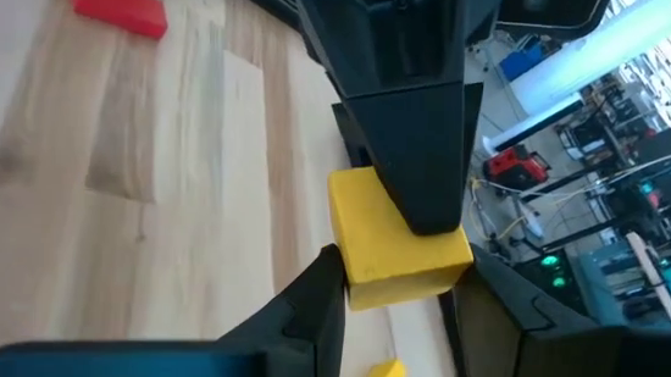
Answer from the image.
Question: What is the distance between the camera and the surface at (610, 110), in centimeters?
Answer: roughly 375.5cm

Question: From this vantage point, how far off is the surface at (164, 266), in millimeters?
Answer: roughly 249mm

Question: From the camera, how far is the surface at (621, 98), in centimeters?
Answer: roughly 376.2cm

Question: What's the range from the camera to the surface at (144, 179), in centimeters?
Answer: roughly 26.8cm

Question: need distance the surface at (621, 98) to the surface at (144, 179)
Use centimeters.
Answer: roughly 466.1cm

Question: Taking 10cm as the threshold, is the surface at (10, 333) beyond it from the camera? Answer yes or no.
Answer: yes

